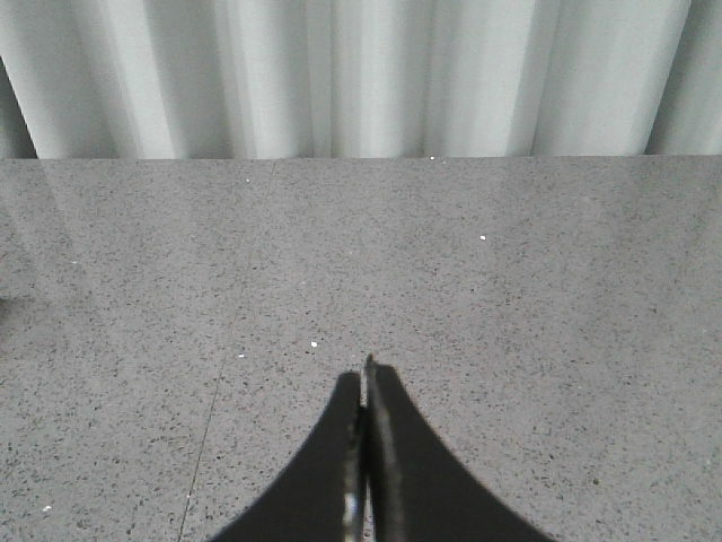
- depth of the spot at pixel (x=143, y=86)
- Roughly 61 cm.
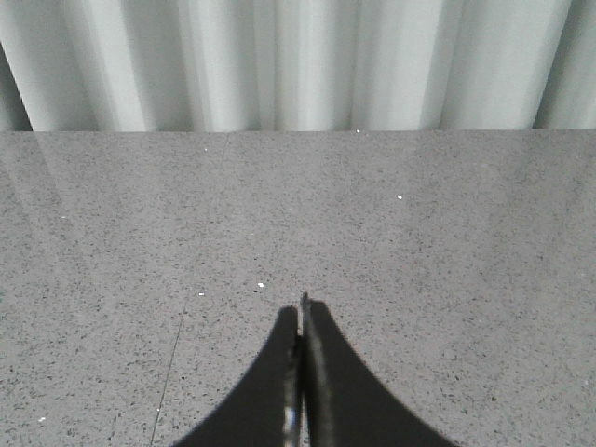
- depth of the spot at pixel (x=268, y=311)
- Roughly 39 cm.
